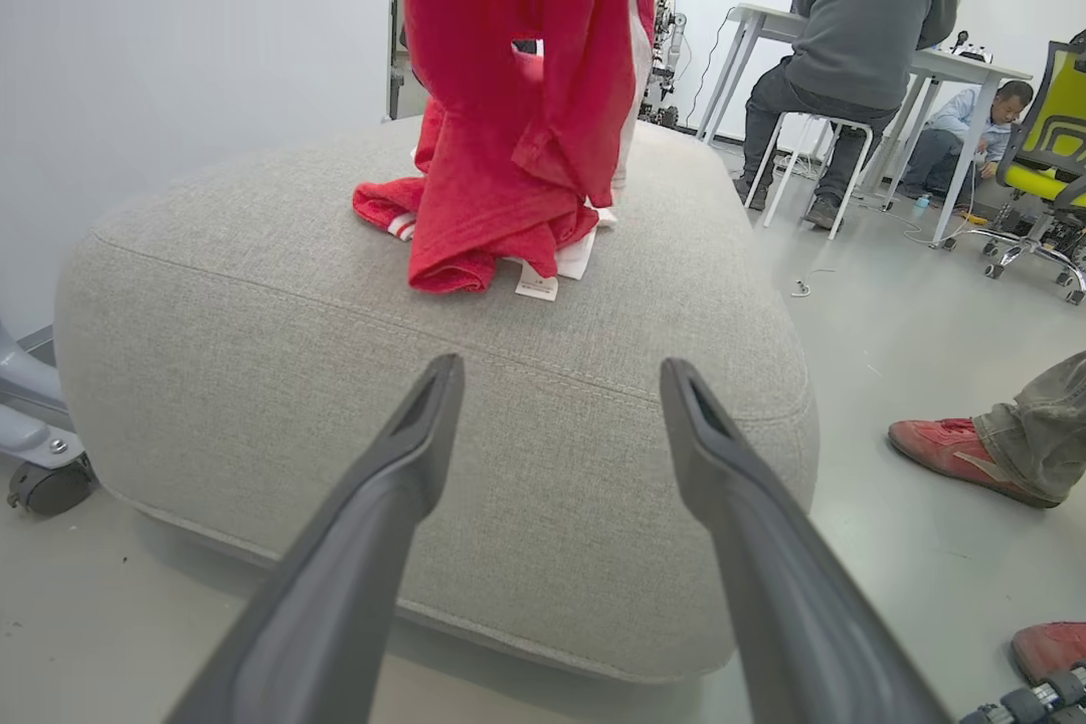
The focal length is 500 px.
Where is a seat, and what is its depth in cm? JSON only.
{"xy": [356, 402], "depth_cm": 28.5}
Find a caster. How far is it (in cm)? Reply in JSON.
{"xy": [43, 484], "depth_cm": 45.6}
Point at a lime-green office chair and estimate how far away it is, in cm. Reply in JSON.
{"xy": [1080, 151], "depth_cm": 173.4}
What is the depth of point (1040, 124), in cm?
181.2
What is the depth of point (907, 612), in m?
0.57
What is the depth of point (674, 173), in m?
0.64
